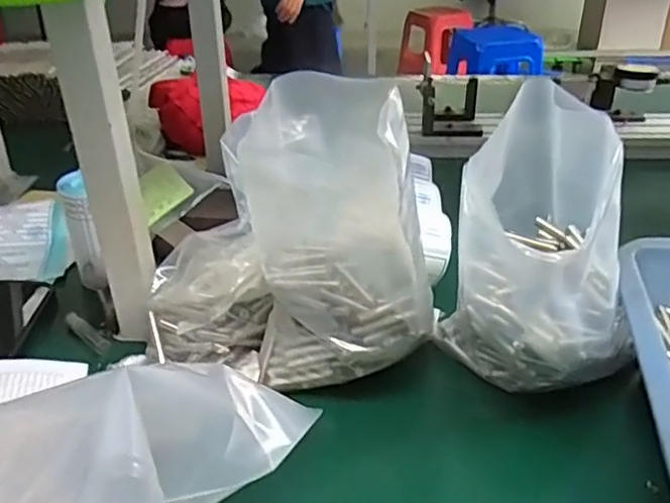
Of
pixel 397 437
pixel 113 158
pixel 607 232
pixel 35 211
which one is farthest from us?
pixel 35 211

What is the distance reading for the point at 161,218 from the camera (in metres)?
0.661

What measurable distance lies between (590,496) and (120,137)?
0.437 m

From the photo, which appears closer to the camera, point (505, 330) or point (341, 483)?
point (505, 330)

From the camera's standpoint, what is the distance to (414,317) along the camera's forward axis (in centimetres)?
45.1

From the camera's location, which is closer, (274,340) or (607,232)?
(607,232)

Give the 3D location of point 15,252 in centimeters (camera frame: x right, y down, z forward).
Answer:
(-32.8, 0.1, 65.9)

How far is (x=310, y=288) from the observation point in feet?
1.447

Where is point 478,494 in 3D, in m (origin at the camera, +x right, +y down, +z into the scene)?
(0.113, 0.191, 0.504)

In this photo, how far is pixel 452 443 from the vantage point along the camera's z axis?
0.516 meters

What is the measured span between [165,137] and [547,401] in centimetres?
63.9

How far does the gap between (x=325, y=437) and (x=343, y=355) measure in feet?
0.294

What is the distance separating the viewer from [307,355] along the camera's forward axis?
0.471 metres

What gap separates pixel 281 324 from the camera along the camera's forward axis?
48.7 cm

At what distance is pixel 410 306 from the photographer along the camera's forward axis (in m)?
0.448

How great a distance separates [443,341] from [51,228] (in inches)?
17.03

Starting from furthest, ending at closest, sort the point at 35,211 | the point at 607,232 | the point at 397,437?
the point at 35,211 > the point at 397,437 > the point at 607,232

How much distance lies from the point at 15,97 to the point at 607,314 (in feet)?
3.248

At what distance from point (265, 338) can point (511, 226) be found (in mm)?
214

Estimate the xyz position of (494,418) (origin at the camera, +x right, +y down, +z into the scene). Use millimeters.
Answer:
(128, 134, 513)

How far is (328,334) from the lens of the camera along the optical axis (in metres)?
0.453

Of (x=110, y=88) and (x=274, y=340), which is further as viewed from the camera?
(x=274, y=340)

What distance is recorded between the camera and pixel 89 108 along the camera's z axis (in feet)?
1.462
